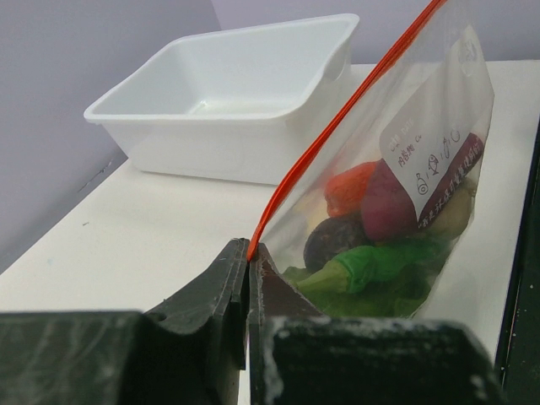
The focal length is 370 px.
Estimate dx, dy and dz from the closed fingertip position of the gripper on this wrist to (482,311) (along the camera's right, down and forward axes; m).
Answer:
(0.214, 0.088, 0.207)

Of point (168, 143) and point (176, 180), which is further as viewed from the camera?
point (176, 180)

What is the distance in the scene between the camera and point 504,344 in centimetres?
33.0

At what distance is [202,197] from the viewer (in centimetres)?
60.3

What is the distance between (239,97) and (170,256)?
0.427m

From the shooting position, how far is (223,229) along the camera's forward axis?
1.755 feet

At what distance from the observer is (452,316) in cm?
36.0

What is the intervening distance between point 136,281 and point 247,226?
0.174 m

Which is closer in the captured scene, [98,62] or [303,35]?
[303,35]

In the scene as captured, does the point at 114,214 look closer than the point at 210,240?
No

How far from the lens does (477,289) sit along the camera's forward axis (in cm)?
37.2

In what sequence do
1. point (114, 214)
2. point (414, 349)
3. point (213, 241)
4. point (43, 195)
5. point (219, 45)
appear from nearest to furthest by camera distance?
1. point (414, 349)
2. point (213, 241)
3. point (114, 214)
4. point (43, 195)
5. point (219, 45)

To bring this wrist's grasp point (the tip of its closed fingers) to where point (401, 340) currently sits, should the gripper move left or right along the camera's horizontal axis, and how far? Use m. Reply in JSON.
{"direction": "right", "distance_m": 0.020}

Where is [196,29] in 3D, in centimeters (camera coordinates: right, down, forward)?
(-18.7, -43.6, 92.1)

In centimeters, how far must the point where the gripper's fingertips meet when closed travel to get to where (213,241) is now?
38.2

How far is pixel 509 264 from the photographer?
38.4cm

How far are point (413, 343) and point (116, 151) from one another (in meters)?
0.845

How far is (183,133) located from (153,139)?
7.6cm

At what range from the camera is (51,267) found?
1.897ft

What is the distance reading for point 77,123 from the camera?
714 millimetres

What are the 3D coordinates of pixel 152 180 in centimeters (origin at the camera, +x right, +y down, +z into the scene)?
(-22.0, -4.0, 67.9)

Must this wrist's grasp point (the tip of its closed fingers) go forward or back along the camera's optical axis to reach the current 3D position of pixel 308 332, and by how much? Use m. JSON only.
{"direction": "back", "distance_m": 0.116}

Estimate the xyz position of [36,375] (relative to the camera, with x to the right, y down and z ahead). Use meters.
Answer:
(-0.020, 0.015, 0.030)

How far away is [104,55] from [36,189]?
30.0 cm

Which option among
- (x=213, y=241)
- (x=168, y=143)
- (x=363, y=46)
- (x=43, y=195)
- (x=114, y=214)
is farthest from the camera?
(x=363, y=46)

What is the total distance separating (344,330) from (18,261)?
28.83 inches

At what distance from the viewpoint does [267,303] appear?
0.281 feet
